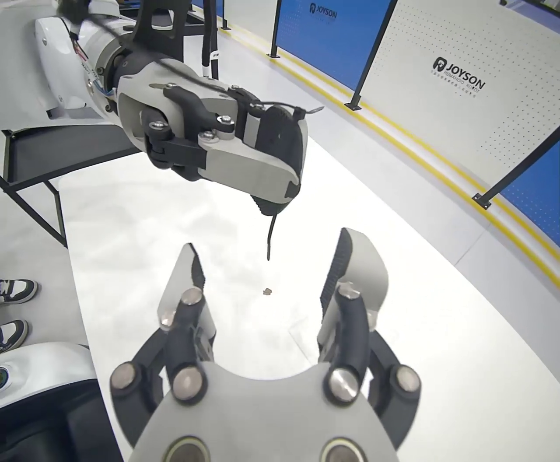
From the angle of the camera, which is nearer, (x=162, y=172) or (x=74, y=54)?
(x=74, y=54)

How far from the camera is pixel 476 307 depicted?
36.3 cm

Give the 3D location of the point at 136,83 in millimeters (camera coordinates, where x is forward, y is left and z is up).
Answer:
(117, 77, 86)

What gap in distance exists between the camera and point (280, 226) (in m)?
0.401

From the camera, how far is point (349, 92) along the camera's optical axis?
192.0 centimetres

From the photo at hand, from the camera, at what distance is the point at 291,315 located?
1.036 ft

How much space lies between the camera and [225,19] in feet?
9.296

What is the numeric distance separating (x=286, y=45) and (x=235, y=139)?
2932 mm

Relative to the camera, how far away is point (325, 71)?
6.546 ft

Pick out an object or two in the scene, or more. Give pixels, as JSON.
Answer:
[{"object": "zip tie", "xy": [269, 247]}]

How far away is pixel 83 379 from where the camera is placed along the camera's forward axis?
45.1 centimetres

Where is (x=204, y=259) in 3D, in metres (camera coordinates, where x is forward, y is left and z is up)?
(0.346, 0.108, -0.045)

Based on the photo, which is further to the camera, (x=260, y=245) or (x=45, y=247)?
(x=45, y=247)

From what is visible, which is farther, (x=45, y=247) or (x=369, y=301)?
(x=45, y=247)

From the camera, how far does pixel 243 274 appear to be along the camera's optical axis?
0.341m

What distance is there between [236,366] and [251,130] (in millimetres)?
276

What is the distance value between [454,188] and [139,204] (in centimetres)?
190.7

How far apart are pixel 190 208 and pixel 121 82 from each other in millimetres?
292
